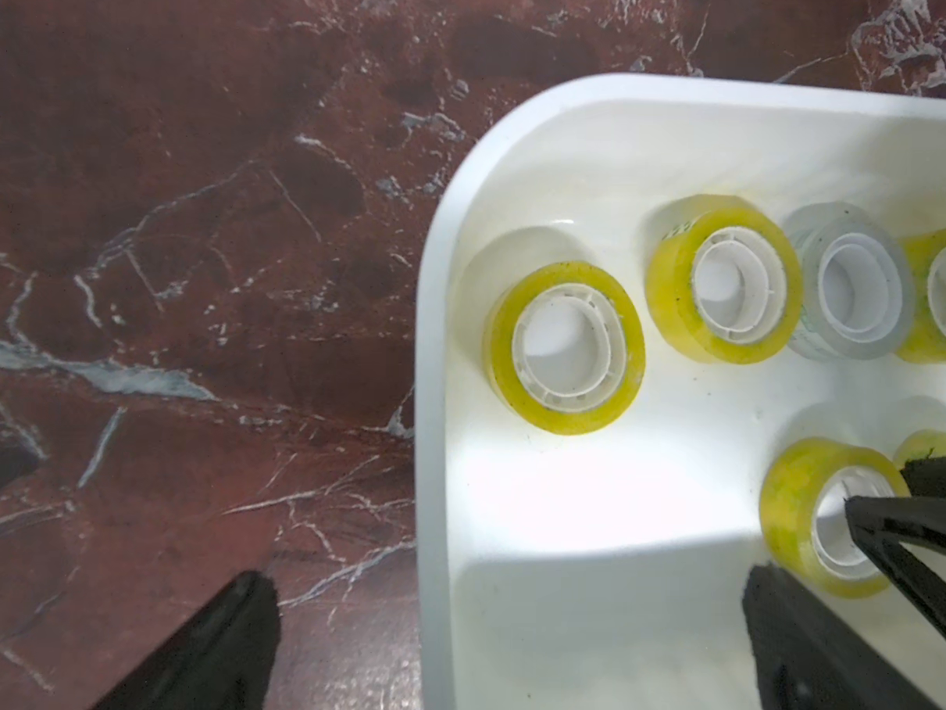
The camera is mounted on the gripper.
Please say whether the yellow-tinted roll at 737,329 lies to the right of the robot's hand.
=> Yes
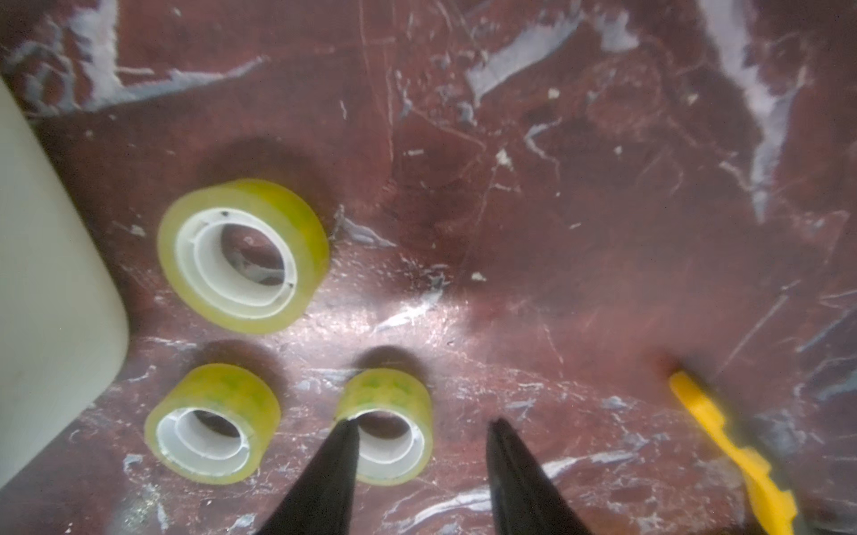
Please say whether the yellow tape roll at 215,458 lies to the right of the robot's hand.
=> No
